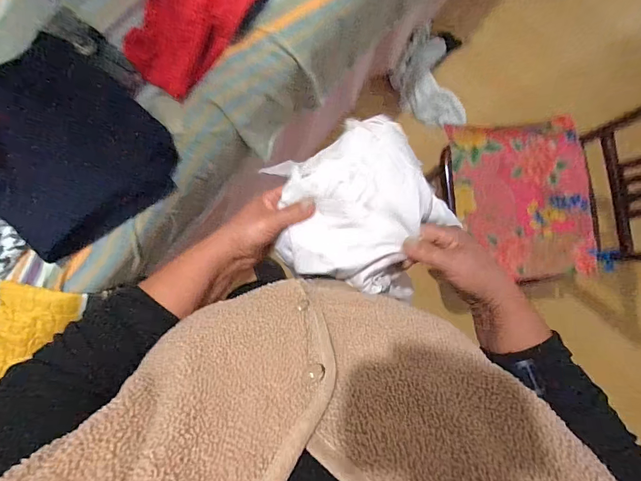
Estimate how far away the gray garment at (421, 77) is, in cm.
149.7
